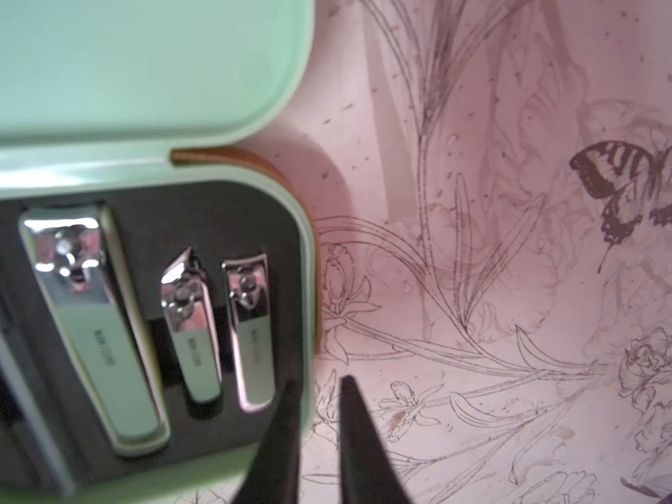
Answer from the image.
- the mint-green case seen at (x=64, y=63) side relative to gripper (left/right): Left.
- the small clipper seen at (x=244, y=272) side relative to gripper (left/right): Left.
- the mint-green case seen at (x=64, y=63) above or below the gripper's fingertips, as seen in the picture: Above.
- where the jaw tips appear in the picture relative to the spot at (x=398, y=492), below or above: Above.
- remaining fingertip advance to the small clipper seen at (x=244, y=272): 1 cm.
